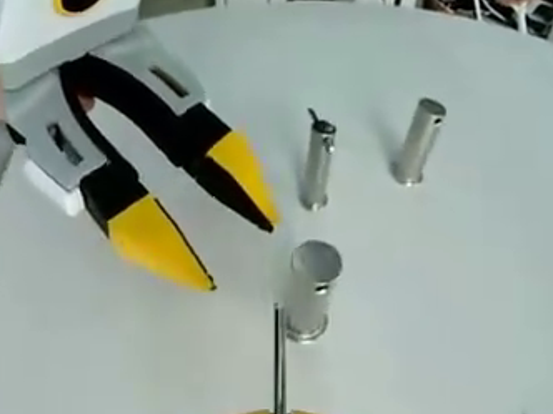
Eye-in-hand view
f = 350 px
I'd like the distance from the camera to the surface at (130, 306).
a. 28 centimetres
b. 18 centimetres
Answer:
b.
Could you estimate how far the surface at (35, 285) is from the camera?
a. 4 centimetres
b. 11 centimetres
c. 19 centimetres
d. 7 centimetres
Answer:
c.
I want to know how far the surface at (537, 241) is from the camera.
a. 22 centimetres
b. 75 centimetres
c. 40 centimetres
d. 138 centimetres
Answer:
a.
Please tell me the depth of the surface at (0, 25) as seen from the camera.
a. 32 centimetres
b. 60 centimetres
c. 9 centimetres
d. 17 centimetres
Answer:
c.
The surface at (117, 9) and the surface at (167, 280): how much farther off is the second one?
a. 6 centimetres
b. 14 centimetres
Answer:
a.
